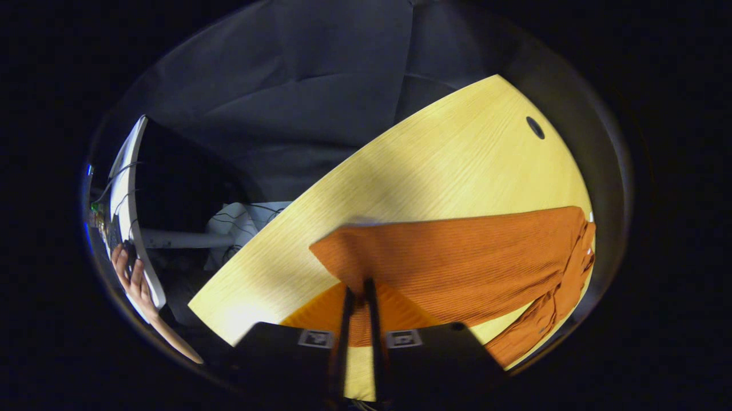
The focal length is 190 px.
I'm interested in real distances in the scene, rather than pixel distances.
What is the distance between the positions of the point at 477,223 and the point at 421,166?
3.25 inches

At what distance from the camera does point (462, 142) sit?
167mm

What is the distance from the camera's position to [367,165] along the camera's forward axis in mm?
156

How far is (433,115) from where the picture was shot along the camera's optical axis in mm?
170

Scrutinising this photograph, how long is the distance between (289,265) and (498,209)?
0.213 meters

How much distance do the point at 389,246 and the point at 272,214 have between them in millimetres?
965

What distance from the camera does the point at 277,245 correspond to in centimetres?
14.0

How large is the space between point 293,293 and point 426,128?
0.728ft

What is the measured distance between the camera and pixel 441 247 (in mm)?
147

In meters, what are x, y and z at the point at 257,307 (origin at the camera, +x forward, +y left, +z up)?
(0.131, 0.105, -0.109)

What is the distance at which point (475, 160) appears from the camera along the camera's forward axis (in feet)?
0.539

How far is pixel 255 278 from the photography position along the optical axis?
5.31 inches

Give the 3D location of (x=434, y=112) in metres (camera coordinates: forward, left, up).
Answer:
(0.171, -0.079, 0.125)

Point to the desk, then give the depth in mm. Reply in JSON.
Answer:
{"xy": [457, 148], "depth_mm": 165}

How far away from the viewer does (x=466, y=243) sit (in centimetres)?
14.9
